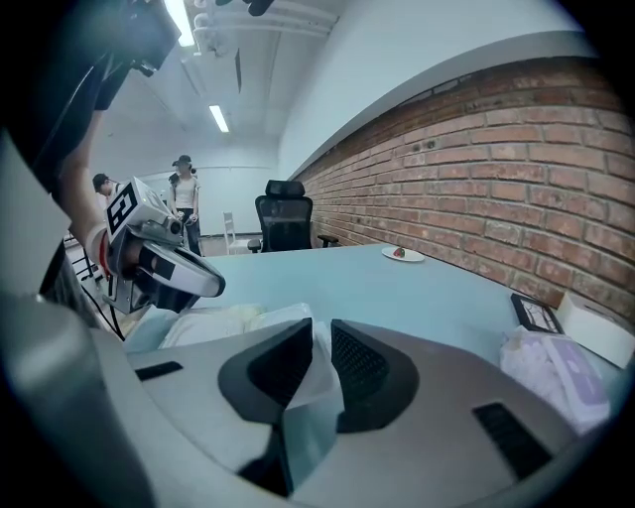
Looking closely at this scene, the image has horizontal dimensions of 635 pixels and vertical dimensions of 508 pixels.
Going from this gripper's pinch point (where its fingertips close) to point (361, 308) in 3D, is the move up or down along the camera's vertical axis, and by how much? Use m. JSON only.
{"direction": "down", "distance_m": 0.046}

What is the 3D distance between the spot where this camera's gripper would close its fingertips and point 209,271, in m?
0.13

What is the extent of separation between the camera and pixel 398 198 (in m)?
0.63

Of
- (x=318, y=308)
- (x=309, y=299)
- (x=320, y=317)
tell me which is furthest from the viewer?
(x=309, y=299)

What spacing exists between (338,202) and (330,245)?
354mm

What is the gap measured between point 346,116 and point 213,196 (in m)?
4.29

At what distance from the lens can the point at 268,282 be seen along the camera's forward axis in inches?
12.50

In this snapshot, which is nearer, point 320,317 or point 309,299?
point 320,317

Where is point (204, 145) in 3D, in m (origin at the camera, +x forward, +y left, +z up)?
(3.124, 3.276, 2.961)

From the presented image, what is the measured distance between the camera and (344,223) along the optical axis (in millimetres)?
1095

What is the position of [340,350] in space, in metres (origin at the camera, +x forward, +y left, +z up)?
(0.091, -0.014, -0.069)

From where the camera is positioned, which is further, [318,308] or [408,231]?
[408,231]

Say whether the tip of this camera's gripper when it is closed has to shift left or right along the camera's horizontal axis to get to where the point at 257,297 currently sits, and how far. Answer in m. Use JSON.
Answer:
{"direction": "left", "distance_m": 0.109}

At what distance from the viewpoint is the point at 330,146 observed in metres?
1.08

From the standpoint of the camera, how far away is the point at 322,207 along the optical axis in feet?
4.80

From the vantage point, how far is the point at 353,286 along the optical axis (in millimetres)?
311

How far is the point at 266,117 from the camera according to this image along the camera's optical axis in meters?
2.79

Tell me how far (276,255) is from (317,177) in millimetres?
1357

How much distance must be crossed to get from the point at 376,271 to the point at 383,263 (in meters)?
0.07

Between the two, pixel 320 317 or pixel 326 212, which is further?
pixel 326 212

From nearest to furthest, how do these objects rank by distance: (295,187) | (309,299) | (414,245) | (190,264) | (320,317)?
(190,264), (320,317), (309,299), (414,245), (295,187)

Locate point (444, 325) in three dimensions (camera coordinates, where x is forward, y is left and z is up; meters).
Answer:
(0.178, -0.191, -0.119)

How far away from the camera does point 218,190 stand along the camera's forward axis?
3.57 metres

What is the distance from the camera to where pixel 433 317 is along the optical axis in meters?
0.20

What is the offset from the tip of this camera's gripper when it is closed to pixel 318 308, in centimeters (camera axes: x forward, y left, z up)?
(13.4, -0.5, -4.5)

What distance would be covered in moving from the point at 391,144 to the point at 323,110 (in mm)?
784

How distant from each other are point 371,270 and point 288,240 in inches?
41.08
